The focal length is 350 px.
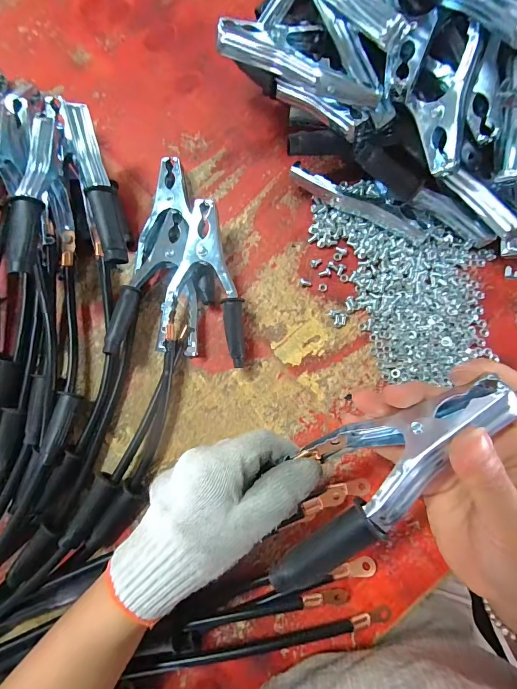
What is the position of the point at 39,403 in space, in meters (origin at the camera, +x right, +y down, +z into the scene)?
(-0.195, 0.052, 0.313)

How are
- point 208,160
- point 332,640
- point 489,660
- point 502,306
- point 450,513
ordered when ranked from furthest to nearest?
point 208,160, point 502,306, point 332,640, point 489,660, point 450,513

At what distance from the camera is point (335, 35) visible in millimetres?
281

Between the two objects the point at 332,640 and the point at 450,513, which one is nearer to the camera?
the point at 450,513

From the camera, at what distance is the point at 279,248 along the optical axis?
34.4cm

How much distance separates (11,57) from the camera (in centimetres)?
39.8

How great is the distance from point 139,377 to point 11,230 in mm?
155

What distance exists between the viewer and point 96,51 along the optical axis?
39.2cm

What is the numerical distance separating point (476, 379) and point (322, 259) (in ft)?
0.646

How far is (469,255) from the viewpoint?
33.2 centimetres

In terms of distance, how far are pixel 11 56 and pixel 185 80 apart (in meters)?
0.206

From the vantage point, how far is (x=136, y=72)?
1.261 feet

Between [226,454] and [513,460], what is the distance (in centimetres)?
15.5

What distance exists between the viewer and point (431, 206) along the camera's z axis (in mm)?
310

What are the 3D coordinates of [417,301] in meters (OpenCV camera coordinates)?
(0.144, -0.039, 0.319)

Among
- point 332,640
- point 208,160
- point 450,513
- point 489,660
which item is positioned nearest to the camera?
point 450,513

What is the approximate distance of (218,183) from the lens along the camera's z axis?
0.359 m

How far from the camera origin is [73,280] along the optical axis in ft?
1.103

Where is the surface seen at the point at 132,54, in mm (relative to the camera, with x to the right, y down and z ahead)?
(-140, -322, 389)

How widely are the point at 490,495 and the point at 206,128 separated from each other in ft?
1.305

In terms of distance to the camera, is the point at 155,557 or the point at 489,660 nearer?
the point at 155,557

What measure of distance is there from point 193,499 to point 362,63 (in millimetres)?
353

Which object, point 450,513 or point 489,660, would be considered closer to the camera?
point 450,513
